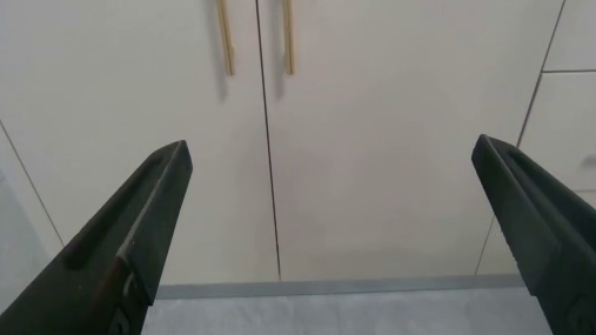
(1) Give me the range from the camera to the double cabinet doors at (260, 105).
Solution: Around 55.8 centimeters.
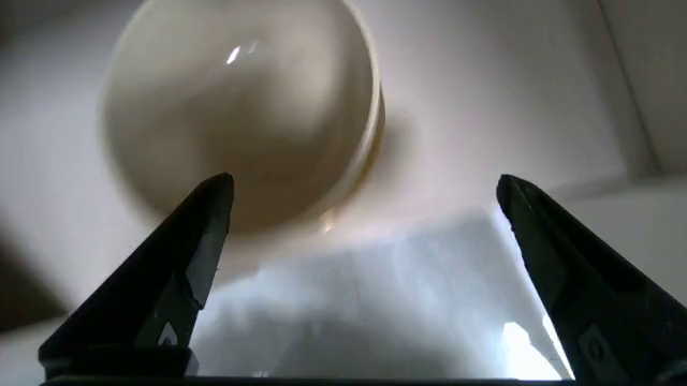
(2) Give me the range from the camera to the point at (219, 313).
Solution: Around 67.0 centimeters.
